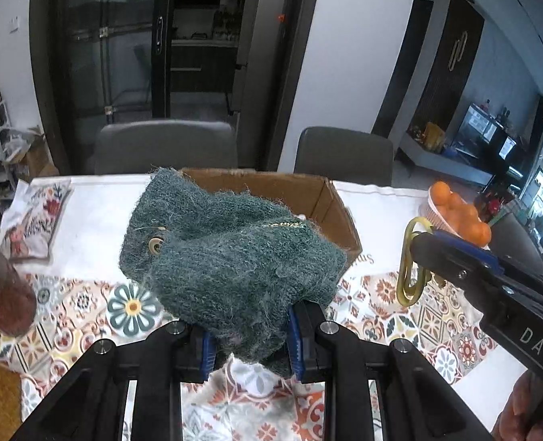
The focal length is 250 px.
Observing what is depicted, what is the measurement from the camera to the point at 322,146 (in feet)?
2.204

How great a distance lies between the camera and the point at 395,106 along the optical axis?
2559mm

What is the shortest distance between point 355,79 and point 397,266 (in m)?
1.201

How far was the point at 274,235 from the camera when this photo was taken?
0.104m

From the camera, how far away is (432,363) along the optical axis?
1.119 feet

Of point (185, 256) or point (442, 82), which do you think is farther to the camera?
point (442, 82)

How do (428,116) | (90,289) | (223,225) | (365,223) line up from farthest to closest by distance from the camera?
(428,116), (365,223), (90,289), (223,225)

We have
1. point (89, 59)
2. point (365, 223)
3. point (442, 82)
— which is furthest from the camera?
point (442, 82)

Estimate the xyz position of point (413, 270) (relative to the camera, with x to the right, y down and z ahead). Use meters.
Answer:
(0.335, 0.117, 0.502)

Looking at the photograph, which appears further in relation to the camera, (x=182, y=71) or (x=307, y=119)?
(x=182, y=71)

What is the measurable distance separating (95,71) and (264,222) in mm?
1578

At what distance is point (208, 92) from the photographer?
9.316 ft

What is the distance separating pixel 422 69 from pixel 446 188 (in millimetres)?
2422

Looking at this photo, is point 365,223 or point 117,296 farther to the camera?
point 365,223

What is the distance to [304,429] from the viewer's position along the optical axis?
0.250 meters

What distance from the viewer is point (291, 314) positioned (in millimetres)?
90

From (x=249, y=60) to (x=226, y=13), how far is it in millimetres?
2126

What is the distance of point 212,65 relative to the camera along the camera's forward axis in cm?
259.0

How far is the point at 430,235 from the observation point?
0.114 metres

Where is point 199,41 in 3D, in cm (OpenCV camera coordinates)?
(-82.7, -217.6, 232.4)

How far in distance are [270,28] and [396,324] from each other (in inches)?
60.39

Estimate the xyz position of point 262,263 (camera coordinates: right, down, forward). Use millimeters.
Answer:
(-3, 16, 94)

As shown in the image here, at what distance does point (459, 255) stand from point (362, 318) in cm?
34.9
